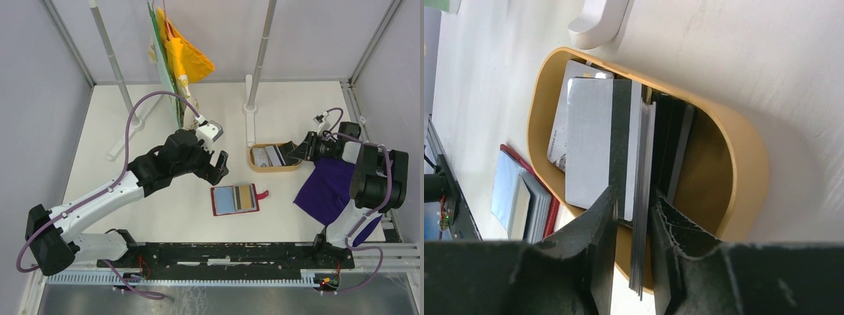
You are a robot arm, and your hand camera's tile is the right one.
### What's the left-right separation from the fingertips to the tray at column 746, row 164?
Probably 50 millimeters to the right.

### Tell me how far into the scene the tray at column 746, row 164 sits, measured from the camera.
The depth is 123 millimeters.

